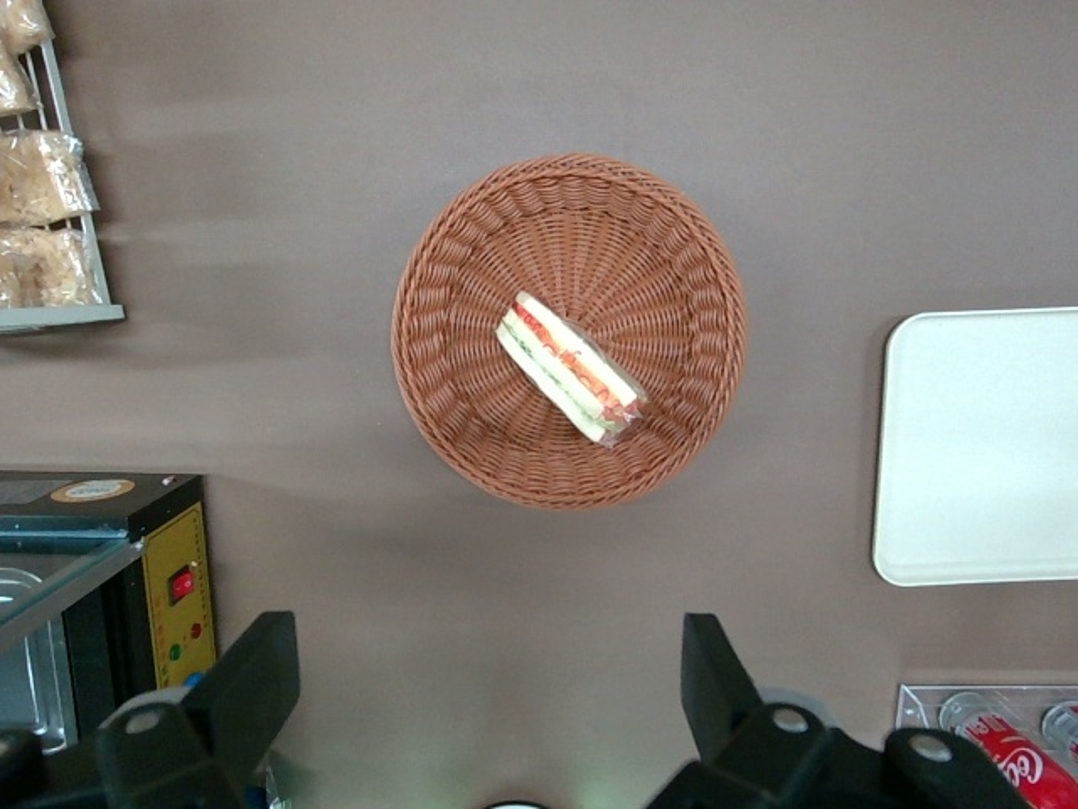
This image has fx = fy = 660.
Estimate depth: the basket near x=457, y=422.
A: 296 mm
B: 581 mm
B
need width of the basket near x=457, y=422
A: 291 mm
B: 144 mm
A
